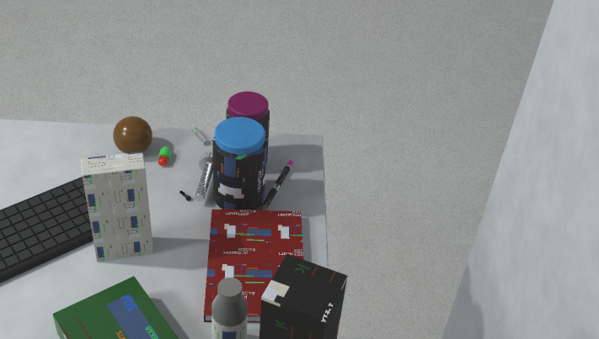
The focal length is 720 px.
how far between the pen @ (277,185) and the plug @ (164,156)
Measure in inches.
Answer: 7.9 in
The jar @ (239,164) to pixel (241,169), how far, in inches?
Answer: 0.4 in
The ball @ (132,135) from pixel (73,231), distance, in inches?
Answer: 8.0 in
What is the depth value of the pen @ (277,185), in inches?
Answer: 47.2 in
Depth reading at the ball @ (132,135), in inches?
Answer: 47.3 in
